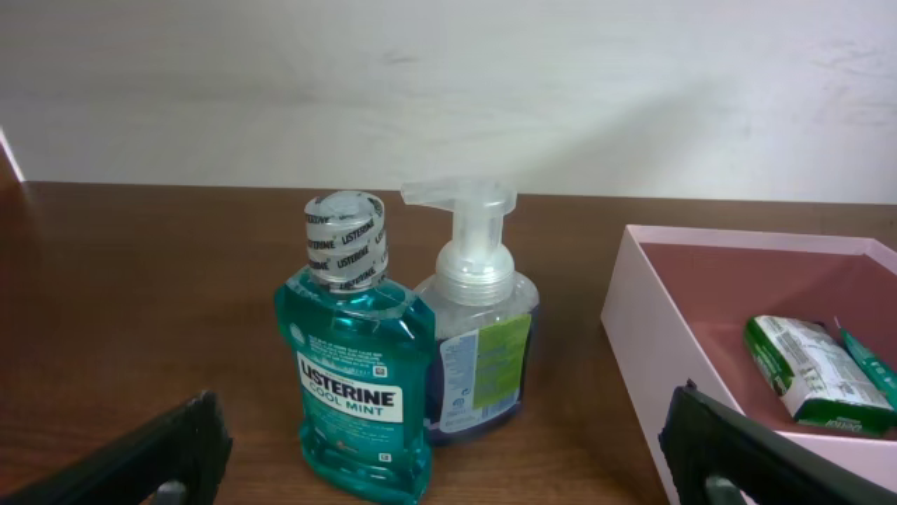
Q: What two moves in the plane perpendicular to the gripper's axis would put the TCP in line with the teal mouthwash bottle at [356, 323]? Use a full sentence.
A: Aligning the claw with the teal mouthwash bottle at [356, 323] in the gripper's own frame takes 3.7 centimeters to the left and 3.5 centimeters down.
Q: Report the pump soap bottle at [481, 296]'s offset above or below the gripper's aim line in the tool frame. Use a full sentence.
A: The up/down move of the end effector in its own frame that lines it up with the pump soap bottle at [481, 296] is 4.9 centimeters down.
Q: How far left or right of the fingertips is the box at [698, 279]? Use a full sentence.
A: Lining my fingers up with the box takes a sideways move of 20.2 centimeters to the right.
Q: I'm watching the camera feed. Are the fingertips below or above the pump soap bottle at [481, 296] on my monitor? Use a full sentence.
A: In the image, the fingertips are below the pump soap bottle at [481, 296].
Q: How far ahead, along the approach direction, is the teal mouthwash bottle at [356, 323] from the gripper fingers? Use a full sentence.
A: For the fingertips to be even with the teal mouthwash bottle at [356, 323], the arm must advance 8.4 centimeters.
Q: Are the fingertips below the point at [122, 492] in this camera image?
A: No.
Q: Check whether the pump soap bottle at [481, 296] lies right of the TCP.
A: yes
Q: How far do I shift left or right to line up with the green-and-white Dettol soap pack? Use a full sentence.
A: The lateral offset of the green-and-white Dettol soap pack from the gripper fingertips is 24.5 centimeters to the right.
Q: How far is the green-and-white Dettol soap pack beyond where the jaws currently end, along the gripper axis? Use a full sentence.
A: Projected onto the approach axis, the distance from the fingertips to the green-and-white Dettol soap pack comes to 15.2 centimeters.
